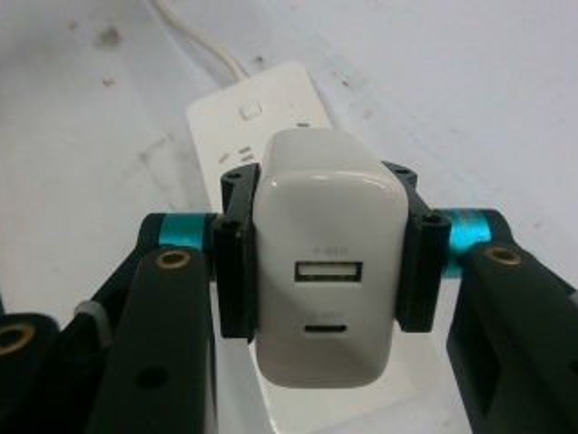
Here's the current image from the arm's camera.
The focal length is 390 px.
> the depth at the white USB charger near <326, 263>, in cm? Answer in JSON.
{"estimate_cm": 8.7}
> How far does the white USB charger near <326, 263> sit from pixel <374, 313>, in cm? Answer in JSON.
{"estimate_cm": 1.7}
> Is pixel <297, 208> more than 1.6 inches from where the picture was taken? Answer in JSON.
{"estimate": true}
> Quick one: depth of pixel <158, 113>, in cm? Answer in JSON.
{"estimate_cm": 31.4}
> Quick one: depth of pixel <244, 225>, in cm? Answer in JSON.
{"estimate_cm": 8.3}
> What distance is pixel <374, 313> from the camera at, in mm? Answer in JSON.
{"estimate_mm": 91}
